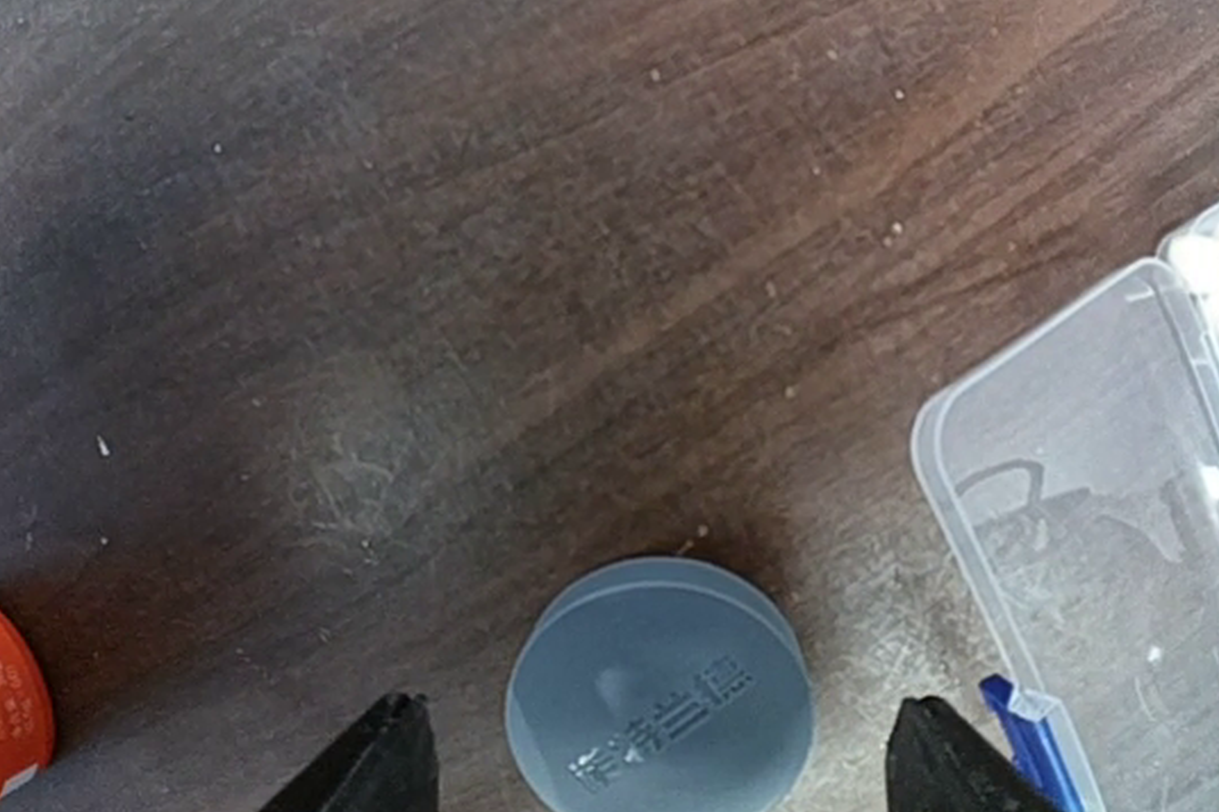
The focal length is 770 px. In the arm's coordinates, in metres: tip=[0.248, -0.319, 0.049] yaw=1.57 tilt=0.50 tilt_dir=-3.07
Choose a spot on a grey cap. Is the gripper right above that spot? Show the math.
Grey cap: pixel (662, 688)
Where the gripper would land: (668, 689)
Gap right in the picture: about -0.001 m
Gap up in the picture: about 0.000 m
Picture right, in the arm's axes = (cos(yaw), sin(yaw)) = (cos(1.57), sin(1.57)) = (0.001, 1.000)
Picture up, in the arm's axes = (-sin(yaw), cos(yaw)) = (-1.000, 0.001)
Move = gap right * picture right + gap up * picture up = -0.001 * (0.001, 1.000) + 0.000 * (-1.000, 0.001) = (0.000, -0.001) m
Goal = tip + move = (0.248, -0.319) + (0.000, -0.001) = (0.248, -0.320) m
Distance to move = sqrt(0.000^2 + (-0.001)^2) = 0.001 m
Lined up (within 0.02 m)? 0.001 < 0.02, so yes
